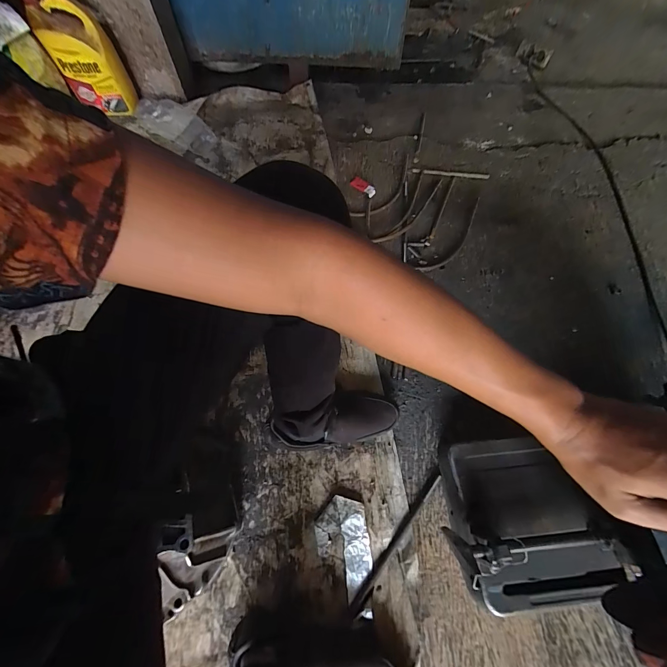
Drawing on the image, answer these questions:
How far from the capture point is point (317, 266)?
0.658 feet

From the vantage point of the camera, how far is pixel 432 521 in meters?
0.59

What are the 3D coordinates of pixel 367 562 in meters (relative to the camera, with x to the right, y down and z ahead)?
(0.060, 0.402, 0.558)

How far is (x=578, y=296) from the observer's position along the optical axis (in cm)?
78.4

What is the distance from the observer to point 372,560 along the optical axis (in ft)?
1.84

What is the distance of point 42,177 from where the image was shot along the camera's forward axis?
0.14m

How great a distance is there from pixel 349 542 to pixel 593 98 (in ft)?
5.21

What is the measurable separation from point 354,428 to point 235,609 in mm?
356

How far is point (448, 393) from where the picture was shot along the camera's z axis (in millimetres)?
686

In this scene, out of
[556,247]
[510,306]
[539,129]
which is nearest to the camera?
[510,306]

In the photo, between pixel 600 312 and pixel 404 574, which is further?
pixel 600 312

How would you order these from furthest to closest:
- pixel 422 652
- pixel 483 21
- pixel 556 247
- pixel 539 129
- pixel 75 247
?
pixel 483 21 → pixel 539 129 → pixel 556 247 → pixel 422 652 → pixel 75 247

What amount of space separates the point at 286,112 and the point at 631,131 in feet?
3.72

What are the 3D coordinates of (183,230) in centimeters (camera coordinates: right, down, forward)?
(-7.9, -5.4, 16.7)

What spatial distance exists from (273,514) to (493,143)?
3.881 ft

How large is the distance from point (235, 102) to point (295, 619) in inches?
56.60

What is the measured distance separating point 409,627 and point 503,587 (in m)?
0.16

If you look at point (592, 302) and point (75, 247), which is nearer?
point (75, 247)

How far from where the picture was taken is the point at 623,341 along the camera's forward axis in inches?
29.23

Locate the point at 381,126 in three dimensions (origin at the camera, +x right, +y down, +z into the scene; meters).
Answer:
(0.157, -0.673, 1.033)

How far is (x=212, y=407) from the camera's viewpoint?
0.68 m

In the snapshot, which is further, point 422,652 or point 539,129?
point 539,129

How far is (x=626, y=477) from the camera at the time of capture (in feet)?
0.73
